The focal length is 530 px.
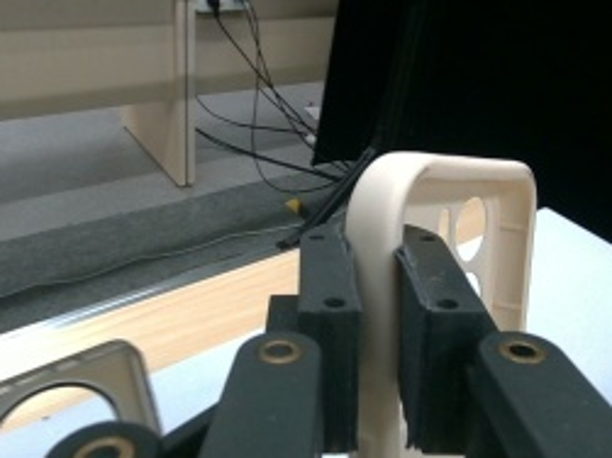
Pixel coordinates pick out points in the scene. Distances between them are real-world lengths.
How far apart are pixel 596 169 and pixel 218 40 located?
1.11 metres

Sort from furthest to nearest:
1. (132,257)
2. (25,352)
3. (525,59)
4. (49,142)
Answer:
(49,142), (132,257), (525,59), (25,352)

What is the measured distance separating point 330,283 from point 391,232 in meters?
0.02

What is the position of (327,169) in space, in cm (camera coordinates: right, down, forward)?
(8.3, -22.1, 196.9)

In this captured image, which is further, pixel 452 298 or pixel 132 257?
pixel 132 257

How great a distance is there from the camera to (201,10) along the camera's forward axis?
1.52 meters

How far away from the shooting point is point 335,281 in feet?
0.28

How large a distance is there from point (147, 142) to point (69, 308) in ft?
2.67

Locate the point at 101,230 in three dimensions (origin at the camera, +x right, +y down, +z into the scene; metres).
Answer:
(-0.618, 0.004, 1.621)

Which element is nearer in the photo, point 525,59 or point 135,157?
point 525,59

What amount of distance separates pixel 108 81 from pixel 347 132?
27.83 inches

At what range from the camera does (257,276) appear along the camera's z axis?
0.53 meters

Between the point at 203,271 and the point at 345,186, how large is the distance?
0.48m

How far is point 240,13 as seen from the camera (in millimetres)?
1575

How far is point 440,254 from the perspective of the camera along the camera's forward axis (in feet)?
0.31

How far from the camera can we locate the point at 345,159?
5.550ft

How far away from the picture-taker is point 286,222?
1744 millimetres

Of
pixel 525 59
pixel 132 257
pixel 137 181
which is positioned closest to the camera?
pixel 525 59

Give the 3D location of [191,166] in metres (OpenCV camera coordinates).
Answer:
(-0.388, -0.212, 1.820)

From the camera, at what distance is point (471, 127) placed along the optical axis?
4.471 ft

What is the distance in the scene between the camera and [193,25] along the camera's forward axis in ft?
5.03

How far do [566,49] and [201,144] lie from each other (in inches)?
55.18

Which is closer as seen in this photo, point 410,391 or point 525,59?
point 410,391
